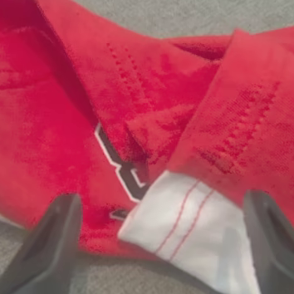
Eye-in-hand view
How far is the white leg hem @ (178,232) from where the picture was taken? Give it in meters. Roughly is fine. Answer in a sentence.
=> The depth of the white leg hem @ (178,232) is 0.12m.
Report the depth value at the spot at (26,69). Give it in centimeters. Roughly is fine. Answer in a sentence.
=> The spot at (26,69) appears at a camera distance of 13cm.
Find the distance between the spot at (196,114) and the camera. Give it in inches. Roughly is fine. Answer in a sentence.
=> In camera coordinates, the spot at (196,114) has a depth of 5in.
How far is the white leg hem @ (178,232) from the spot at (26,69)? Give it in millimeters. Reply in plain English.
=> Straight-line distance, the white leg hem @ (178,232) to the spot at (26,69): 69mm.
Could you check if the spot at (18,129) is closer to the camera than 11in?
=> yep
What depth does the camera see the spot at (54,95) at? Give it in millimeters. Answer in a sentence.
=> The spot at (54,95) is at a depth of 133mm.
